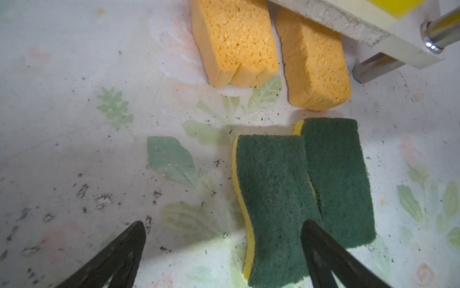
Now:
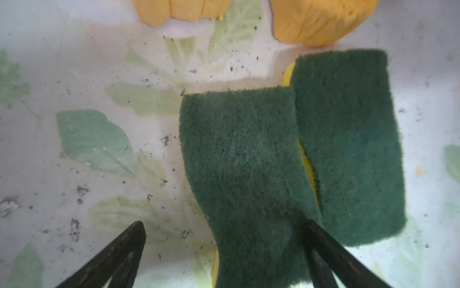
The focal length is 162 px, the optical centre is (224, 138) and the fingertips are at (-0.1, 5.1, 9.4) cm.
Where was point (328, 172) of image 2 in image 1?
[326, 194]
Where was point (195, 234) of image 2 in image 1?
[232, 236]
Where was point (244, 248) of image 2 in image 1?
[273, 242]
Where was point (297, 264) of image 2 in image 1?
[306, 259]
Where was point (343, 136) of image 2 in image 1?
[334, 170]
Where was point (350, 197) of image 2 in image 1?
[340, 212]
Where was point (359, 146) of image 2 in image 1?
[344, 178]
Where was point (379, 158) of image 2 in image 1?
[356, 187]
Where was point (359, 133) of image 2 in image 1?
[343, 169]
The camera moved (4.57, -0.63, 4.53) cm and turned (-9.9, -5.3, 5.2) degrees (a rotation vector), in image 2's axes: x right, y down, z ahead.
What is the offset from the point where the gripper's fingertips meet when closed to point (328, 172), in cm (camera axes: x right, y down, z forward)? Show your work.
Match in image 1: (326, 194)
Lens distortion: small
Corrected for the turn = (326, 194) rotated by (9.9, 5.3, -5.2) degrees = (347, 157)
Disparity in x = 347 − 328 = 19 px
Pixels from centre = 347 − 224 = 123 px
Depth = (focal length × move right − pixels from centre × move ahead) ÷ disparity = (162 × 4.57 − 123 × 4.53) ÷ 19 = (740.34 − 557.19) ÷ 19 = 183.15 ÷ 19 = 9.6 cm
Right of the camera = (x − centre x) × depth ÷ focal length = (328 − 224) × 9.6 ÷ 162 = 6.2 cm
Down from the camera = (y − centre y) × depth ÷ focal length = (172 − 138) × 9.6 ÷ 162 = 2.0 cm
From the fingertips = (right, down, depth) − fingertips = (6.2, 2.0, 9.6) − (-0.1, 5.1, 9.4) = (6.3, -3.1, 0.2) cm
Between the fingers? no
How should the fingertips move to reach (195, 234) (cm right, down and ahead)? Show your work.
Match in image 1: (232, 236)
Lens distortion: small
Corrected for the turn = (232, 236) rotated by (9.9, 5.3, -5.2) degrees = (253, 200)
Disparity in x = 253 − 195 = 58 px
Pixels from centre = 253 − 224 = 29 px
Depth = (focal length × move right − pixels from centre × move ahead) ÷ disparity = (162 × 4.57 − 29 × 4.53) ÷ 58 = (740.34 − 131.37) ÷ 58 = 608.97 ÷ 58 = 10.5 cm
Right of the camera ≈ -1.9 cm
Down from the camera ≈ 5.8 cm
From the fingertips = (right, down, depth) − fingertips = (-1.9, 5.8, 10.5) − (-0.1, 5.1, 9.4) = (-1.8, 0.7, 1.1) cm
Between the fingers? maybe
